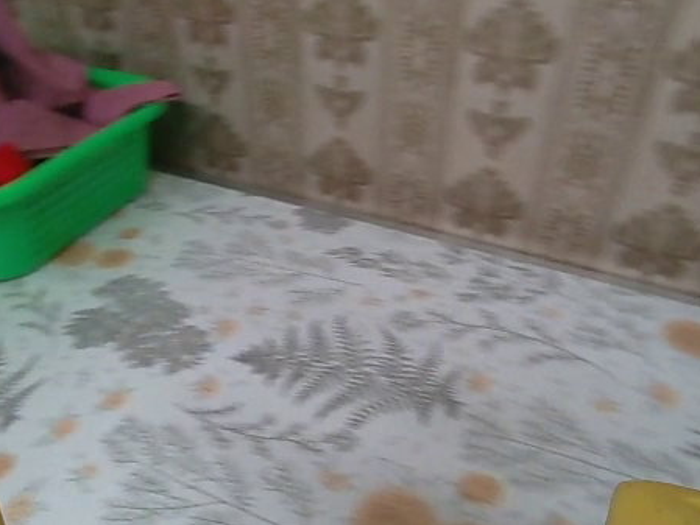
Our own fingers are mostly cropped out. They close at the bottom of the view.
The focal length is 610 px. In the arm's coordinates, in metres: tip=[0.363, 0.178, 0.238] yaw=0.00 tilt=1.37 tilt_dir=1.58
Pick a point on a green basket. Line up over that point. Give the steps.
Green basket: at (2, 232)
Going straight down, the gripper lands: below the image
Error right in the image ~ -0.232 m
Error up in the image ~ 0.347 m
Image right, in the arm's axes = (cos(yaw), sin(yaw)) = (cos(0.00), sin(0.00)) = (1.000, 0.000)
Image up, in the arm's axes = (-sin(yaw), cos(yaw)) = (0.000, 1.000)
Move = error right * image right + error up * image up = -0.232 * (1.000, 0.000) + 0.347 * (0.000, 1.000) = (-0.232, 0.347) m
Target = tip + move = (0.363, 0.178) + (-0.232, 0.347) = (0.131, 0.525) m
Distance to move = sqrt((-0.232)**2 + 0.347**2) = 0.417 m
Already lined up (within 0.02 m)? 0.417 >= 0.02, so no
